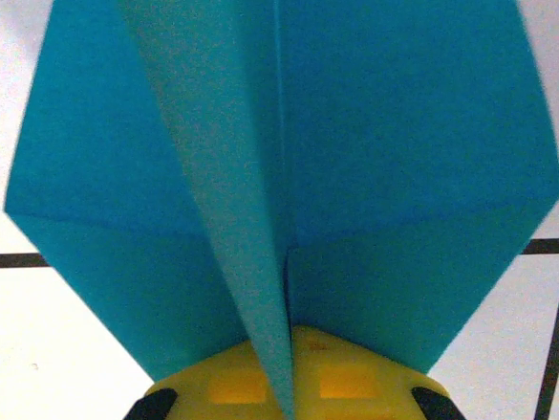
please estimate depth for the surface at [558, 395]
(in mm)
101 mm or so.
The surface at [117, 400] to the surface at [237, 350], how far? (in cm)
Best guess: 5.4 cm.
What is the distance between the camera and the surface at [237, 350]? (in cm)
I'd estimate 7.8 cm.
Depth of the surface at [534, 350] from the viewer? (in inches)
It's about 3.8 in away.
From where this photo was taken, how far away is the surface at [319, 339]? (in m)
Its depth is about 0.078 m.
